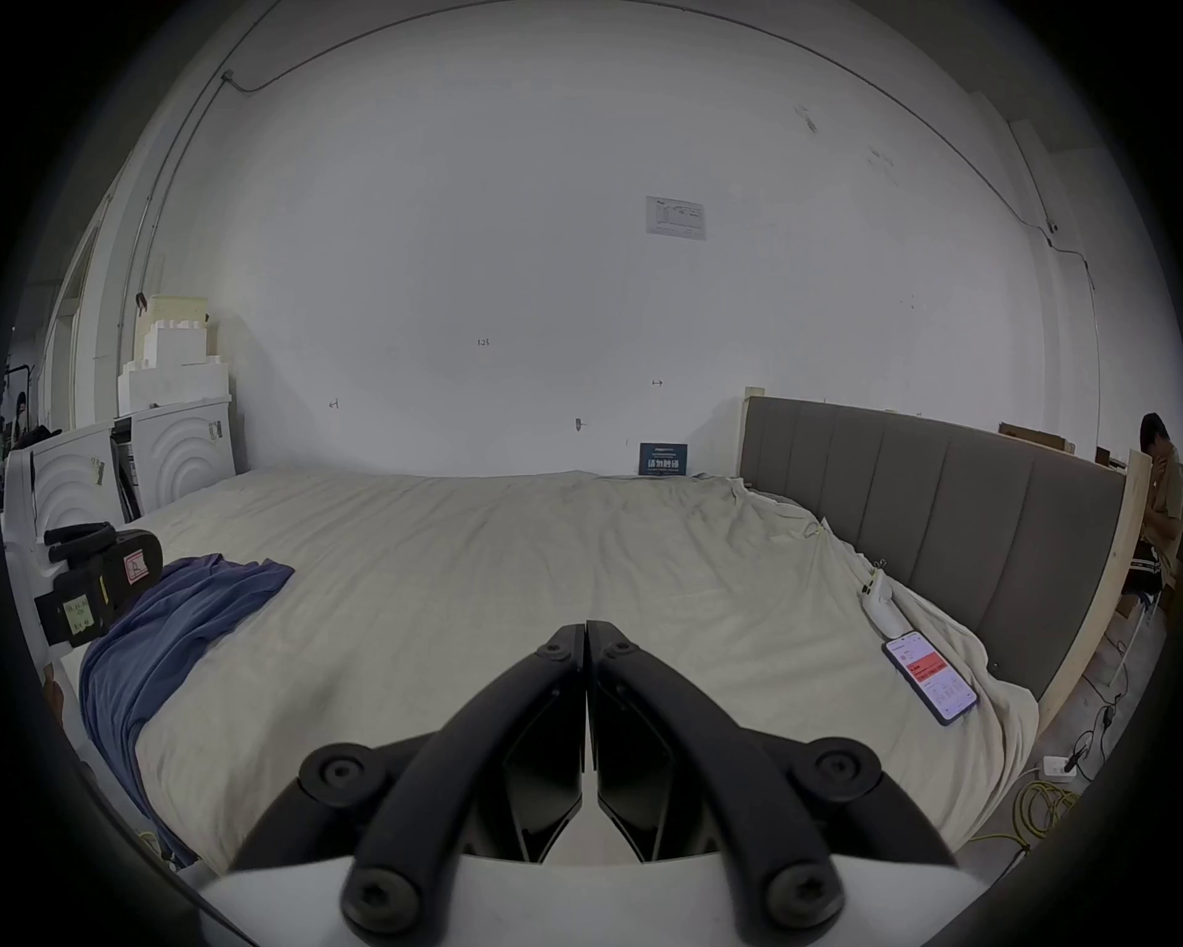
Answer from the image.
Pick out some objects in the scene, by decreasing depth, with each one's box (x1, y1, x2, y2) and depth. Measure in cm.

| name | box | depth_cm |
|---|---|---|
| dark blue sign | [638, 443, 688, 476] | 125.8 |
| white paper notice | [646, 196, 705, 240] | 104.5 |
| white handheld device | [860, 568, 913, 640] | 39.0 |

